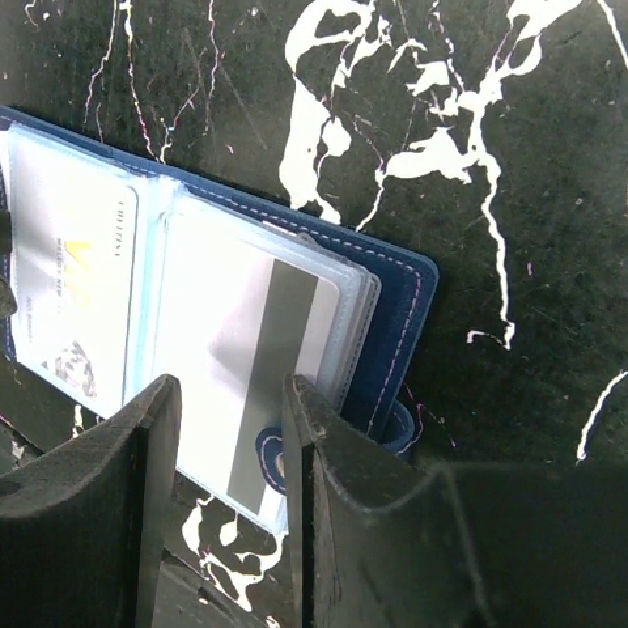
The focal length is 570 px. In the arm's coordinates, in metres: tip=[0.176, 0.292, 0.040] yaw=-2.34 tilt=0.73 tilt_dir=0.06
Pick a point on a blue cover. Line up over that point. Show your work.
Blue cover: at (404, 271)
Spot straight below the gripper: (254, 367)
Gap right in the image ~ 0.037 m
Gap up in the image ~ 0.031 m
Image right, in the arm's axes = (cos(yaw), sin(yaw)) = (cos(-2.34), sin(-2.34)) = (-0.696, -0.718)
Image up, in the arm's axes = (-sin(yaw), cos(yaw)) = (0.718, -0.696)
Move = gap right * image right + gap up * image up = 0.037 * (-0.696, -0.718) + 0.031 * (0.718, -0.696) = (-0.003, -0.048) m
Target = tip + move = (0.176, 0.292) + (-0.003, -0.048) = (0.173, 0.244) m
Distance to move = sqrt((-0.003)**2 + (-0.048)**2) = 0.048 m
Already lined up (within 0.02 m)? 0.048 >= 0.02, so no
